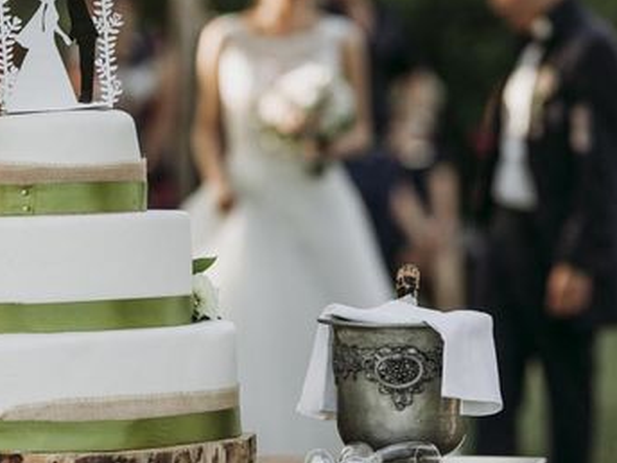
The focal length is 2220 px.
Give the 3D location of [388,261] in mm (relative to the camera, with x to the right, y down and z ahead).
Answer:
(401, 149, 11204)

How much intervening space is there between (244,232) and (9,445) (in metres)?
4.97

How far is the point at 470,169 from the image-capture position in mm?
20692

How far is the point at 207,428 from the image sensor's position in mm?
3798

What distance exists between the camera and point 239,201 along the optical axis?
28.4 ft

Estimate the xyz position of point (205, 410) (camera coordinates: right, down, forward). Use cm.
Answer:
(-18, 31, 379)

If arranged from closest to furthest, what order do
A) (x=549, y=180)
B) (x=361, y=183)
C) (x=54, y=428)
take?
(x=54, y=428), (x=549, y=180), (x=361, y=183)

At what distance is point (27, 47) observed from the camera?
394 centimetres

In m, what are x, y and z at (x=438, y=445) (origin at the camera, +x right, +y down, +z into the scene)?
(0.22, 0.37, 3.83)

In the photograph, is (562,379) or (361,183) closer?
(562,379)

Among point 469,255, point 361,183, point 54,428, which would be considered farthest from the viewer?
point 469,255

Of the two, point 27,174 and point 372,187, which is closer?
point 27,174

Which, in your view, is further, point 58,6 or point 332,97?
point 332,97

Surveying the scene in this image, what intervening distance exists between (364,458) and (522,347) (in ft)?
14.4

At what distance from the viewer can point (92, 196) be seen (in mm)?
3770

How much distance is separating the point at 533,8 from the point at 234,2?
14.2 m

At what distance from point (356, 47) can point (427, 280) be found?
6074 millimetres

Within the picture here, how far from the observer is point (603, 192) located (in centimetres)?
777

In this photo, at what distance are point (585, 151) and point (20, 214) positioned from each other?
424 centimetres

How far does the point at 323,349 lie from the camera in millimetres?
3888

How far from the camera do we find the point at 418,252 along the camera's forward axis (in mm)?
14572

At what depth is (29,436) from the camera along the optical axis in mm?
3656

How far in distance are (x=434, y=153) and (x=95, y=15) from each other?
11.5m
